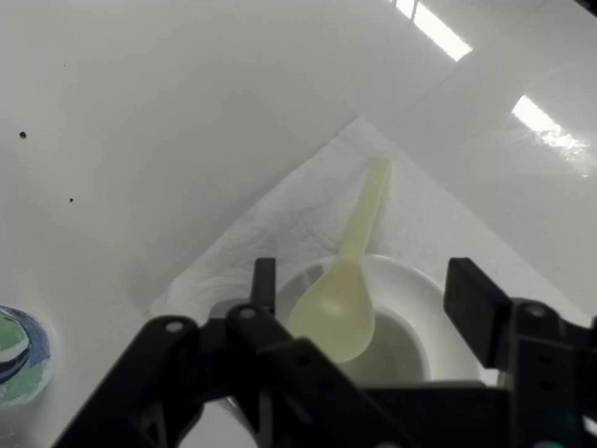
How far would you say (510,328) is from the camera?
0.123 meters

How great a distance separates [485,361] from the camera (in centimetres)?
14.0

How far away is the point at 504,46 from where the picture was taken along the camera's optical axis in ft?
0.946

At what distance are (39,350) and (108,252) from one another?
0.235 ft

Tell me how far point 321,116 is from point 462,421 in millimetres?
237

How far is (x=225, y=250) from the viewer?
274 mm

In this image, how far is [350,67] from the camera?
304 mm

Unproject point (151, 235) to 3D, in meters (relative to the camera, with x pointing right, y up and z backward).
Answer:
(-0.098, -0.008, -0.298)

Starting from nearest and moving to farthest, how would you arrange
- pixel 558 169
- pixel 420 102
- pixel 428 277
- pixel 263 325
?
pixel 263 325 → pixel 428 277 → pixel 558 169 → pixel 420 102

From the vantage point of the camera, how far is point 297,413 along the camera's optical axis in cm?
8.3

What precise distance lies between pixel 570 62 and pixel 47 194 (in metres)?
0.352

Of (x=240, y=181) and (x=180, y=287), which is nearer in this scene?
(x=180, y=287)

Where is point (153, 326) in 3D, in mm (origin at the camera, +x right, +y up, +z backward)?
(-36, -26, -112)

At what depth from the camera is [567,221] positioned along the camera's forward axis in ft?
0.836

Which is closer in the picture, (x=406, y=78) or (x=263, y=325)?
(x=263, y=325)

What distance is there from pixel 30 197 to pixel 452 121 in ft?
0.965

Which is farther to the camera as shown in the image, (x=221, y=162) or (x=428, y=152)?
(x=221, y=162)

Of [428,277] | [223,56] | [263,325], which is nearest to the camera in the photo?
[263,325]

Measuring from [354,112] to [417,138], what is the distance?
0.044 m

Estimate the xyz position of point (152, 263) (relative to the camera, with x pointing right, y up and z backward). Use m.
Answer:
(-0.095, -0.026, -0.293)

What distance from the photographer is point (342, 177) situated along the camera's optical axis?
0.925 feet

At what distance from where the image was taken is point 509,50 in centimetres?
28.7

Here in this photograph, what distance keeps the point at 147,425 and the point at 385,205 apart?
21.0 cm
